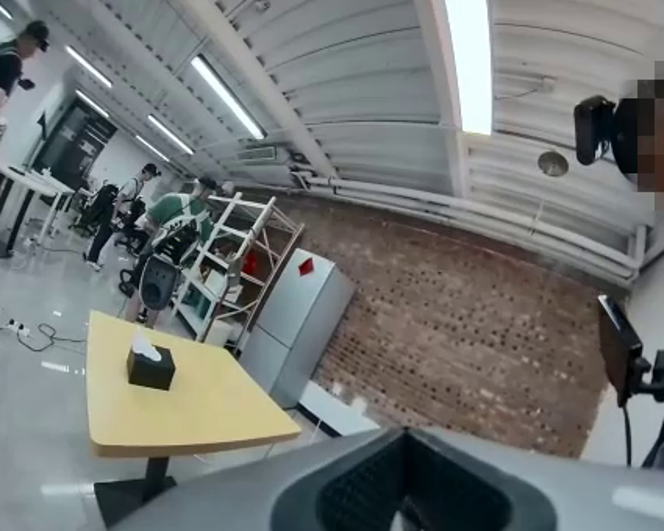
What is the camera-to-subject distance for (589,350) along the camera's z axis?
113.9 cm

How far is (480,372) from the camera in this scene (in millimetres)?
1590

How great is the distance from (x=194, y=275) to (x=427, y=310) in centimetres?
312.2

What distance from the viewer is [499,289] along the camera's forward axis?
1807 mm

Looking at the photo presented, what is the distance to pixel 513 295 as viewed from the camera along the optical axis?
171.3 centimetres

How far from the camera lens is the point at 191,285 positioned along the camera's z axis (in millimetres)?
3635

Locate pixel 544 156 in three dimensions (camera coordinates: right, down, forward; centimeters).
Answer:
(120.0, -73.5, 102.9)

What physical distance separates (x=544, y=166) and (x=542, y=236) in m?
0.813

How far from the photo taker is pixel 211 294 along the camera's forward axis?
2891 mm

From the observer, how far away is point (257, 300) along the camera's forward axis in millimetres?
3183

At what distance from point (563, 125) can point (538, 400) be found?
2.154 m

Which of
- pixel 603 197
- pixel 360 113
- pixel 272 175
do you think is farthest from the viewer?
pixel 272 175

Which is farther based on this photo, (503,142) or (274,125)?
(274,125)

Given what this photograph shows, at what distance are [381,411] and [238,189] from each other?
5.136 metres

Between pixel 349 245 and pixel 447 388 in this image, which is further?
pixel 349 245

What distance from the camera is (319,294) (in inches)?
82.64

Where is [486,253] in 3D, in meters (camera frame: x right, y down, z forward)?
(1.500, -0.168, 2.022)
